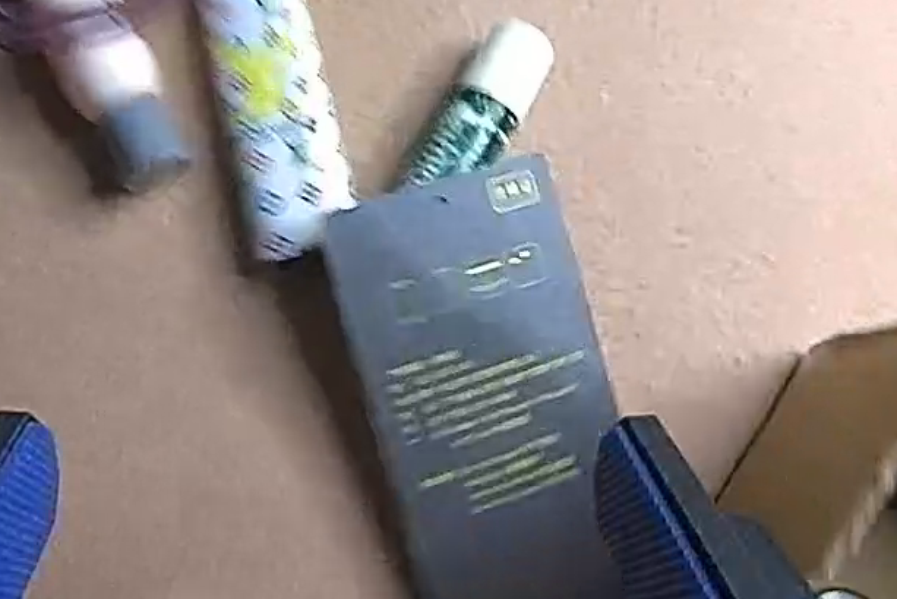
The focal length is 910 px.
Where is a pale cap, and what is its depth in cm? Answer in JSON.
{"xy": [508, 63], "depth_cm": 18.3}
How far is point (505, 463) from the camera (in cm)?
17.1
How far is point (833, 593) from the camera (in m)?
0.072
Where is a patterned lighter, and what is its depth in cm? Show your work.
Location: (268, 84)
Endpoints: (213, 93), (323, 67)
Apparent span = √((323 − 213)² + (93 − 67)²) = 113 px
Actual span ≈ 2.4 cm
Distance = focal length × actual span / apparent span = 910 × 2.4 / 113 = 19.3 cm
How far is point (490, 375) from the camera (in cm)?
17.3
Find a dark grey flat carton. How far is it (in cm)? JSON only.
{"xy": [488, 391], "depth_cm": 17.2}
